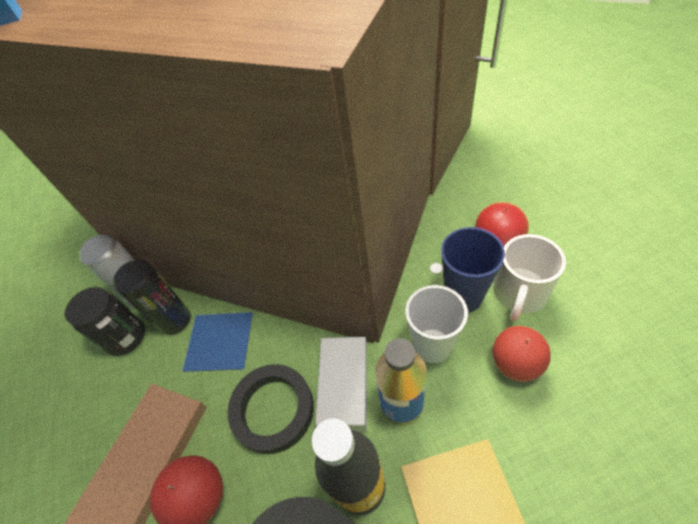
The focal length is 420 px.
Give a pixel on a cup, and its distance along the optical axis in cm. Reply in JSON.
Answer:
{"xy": [473, 260], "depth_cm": 60.5}

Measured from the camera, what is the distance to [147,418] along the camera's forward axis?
0.557m

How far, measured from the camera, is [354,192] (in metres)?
0.364

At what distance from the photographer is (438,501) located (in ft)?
1.571

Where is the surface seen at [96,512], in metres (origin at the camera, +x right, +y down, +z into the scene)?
(-0.296, 0.294, 0.498)

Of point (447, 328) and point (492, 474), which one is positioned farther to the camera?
point (447, 328)

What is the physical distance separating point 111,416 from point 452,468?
460 mm

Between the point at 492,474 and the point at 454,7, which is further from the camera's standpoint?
the point at 454,7

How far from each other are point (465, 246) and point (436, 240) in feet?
0.377

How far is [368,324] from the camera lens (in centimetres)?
56.2

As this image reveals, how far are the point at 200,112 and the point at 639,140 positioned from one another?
31.25 inches

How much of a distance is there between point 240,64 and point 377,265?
0.875ft

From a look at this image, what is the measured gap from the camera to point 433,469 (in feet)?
1.634

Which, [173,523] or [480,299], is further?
[480,299]

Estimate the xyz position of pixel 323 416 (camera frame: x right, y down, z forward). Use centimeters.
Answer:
(-3.2, 19.0, 52.3)

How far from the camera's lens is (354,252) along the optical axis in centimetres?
43.3

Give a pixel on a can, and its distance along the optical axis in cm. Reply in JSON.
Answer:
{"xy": [152, 296], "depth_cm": 57.2}

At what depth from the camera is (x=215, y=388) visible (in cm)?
59.6

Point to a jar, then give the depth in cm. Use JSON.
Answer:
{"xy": [105, 321], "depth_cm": 57.7}

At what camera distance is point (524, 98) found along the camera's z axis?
2.917 ft
